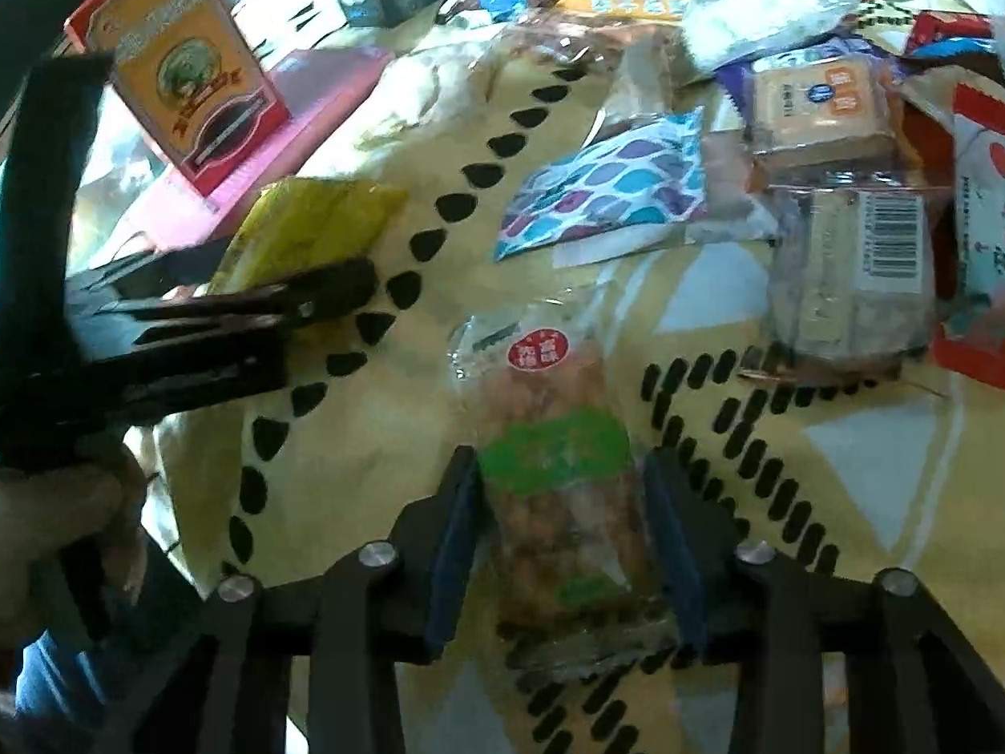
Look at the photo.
Query: Not the length, the width: how wide is the green label at pixel [582, 445]?
Result: 14 millimetres
Query: The green label at pixel [582, 445], length end to end?
Result: 33 millimetres
Query: How far does the camera sit from the red label at pixel [537, 350]?
Result: 111 millimetres
